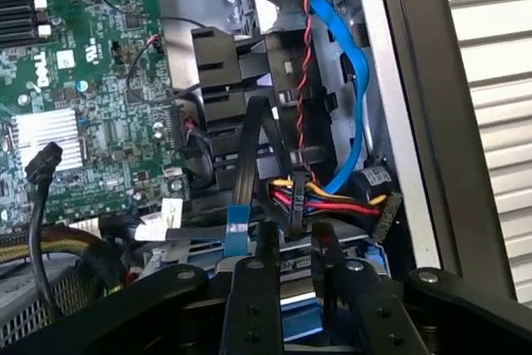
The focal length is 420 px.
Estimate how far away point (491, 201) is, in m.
0.192
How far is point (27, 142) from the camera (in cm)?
30.3
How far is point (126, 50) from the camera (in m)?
0.325
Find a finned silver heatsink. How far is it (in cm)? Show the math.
Position in the image: (34, 130)
Edge pixels: (14, 146), (77, 137)
Size in pixels = sqrt((77 - 14)**2 + (146 - 137)**2) = 64 px
Actual size ~ 4.5 cm
Depth = focal length * actual size / size in pixels = 420 * 4.5 / 64 = 29.5 cm
